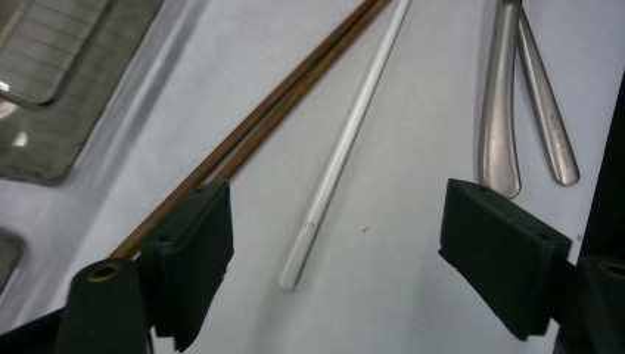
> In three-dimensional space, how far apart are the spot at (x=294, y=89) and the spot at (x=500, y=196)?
About 0.121 m
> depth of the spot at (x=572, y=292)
About 0.063 m
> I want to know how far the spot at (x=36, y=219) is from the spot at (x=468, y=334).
About 0.226 m
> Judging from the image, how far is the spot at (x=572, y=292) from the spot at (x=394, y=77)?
About 0.140 m
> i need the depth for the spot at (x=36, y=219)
About 0.164 m
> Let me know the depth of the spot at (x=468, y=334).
About 0.155 m
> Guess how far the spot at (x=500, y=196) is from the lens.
About 0.086 m
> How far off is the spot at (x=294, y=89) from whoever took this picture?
About 0.176 m
